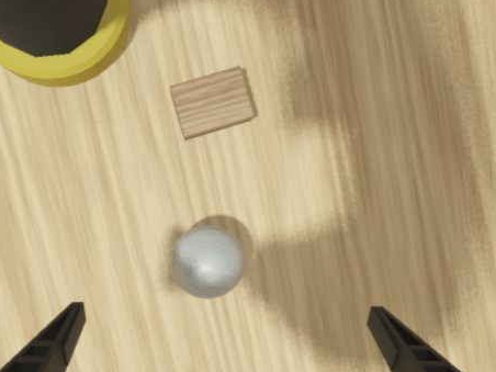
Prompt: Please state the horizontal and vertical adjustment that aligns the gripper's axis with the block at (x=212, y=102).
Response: Left: 0.2 inches, up: 2.2 inches

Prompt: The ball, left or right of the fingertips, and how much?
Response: Left: 0.3 inches

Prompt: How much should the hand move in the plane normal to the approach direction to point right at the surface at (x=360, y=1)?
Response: Right: 3.4 inches, up: 4.2 inches

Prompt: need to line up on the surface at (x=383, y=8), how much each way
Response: Right: 4.0 inches, up: 4.1 inches

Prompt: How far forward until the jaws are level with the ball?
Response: Around 2.4 inches

